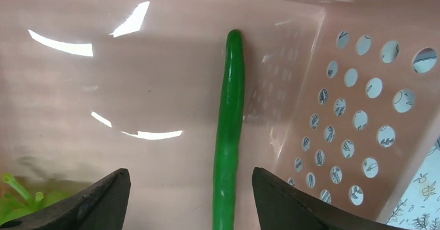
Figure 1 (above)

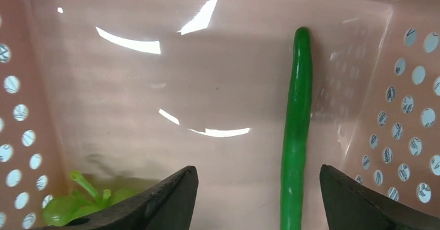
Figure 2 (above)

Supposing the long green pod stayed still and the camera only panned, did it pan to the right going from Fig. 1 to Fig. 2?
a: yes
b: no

b: no

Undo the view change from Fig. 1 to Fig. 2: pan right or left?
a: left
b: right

b: right

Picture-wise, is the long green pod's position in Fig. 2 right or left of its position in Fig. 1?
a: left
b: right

b: right

